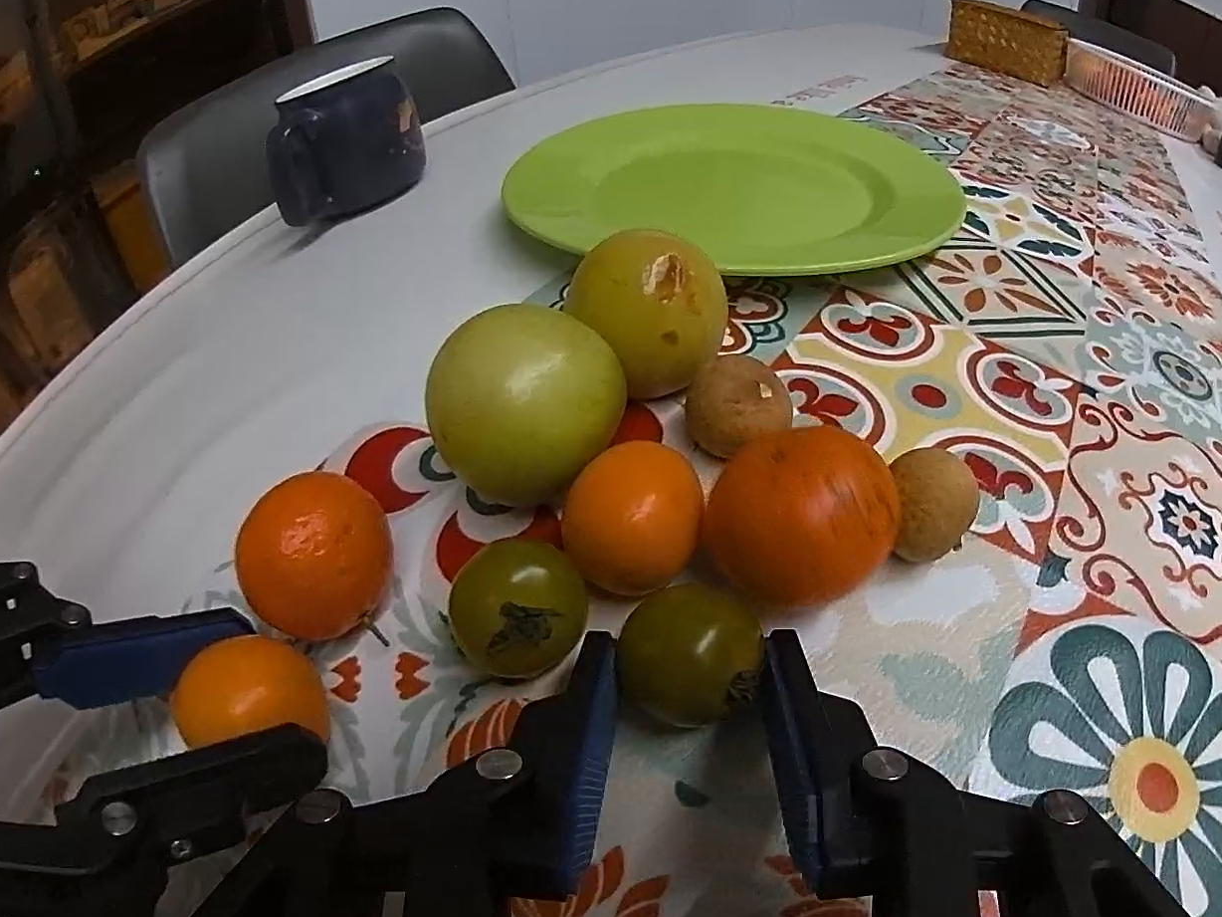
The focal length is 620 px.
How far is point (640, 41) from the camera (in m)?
1.15
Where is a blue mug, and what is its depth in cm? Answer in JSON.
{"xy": [345, 145], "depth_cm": 26.9}
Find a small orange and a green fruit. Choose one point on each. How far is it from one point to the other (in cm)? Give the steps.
Small orange: at (633, 510), depth ≈ 12.7 cm
Green fruit: at (689, 653), depth ≈ 10.9 cm
Offset in the image plane ≈ 2.8 cm
Depth offset = 12.7 - 10.9 = 1.8 cm
Total distance = √(offset in the image plane² + depth offset²) = √(2.8² + 1.8²) = 3.3 cm
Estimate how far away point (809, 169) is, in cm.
29.8
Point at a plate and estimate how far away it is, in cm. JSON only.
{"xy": [777, 190], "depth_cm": 27.8}
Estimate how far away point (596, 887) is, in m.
0.10
